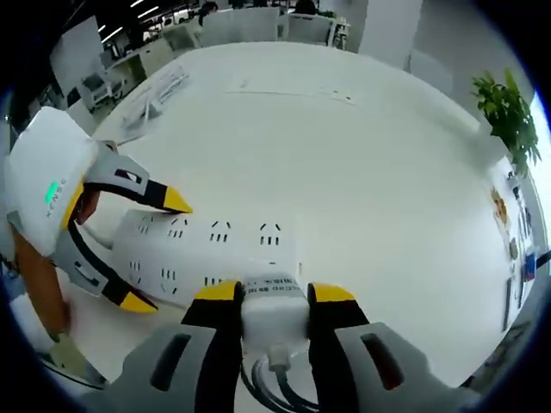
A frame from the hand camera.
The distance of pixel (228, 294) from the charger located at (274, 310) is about 2.6 cm.
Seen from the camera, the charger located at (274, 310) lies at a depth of 7.6 cm.
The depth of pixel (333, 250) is 17.6 cm.
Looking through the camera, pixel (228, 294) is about 8.6 cm away.
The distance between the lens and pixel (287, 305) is 7.9 cm.
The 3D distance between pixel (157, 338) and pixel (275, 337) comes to 5.6 cm.
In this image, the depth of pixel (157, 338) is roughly 4.6 cm.
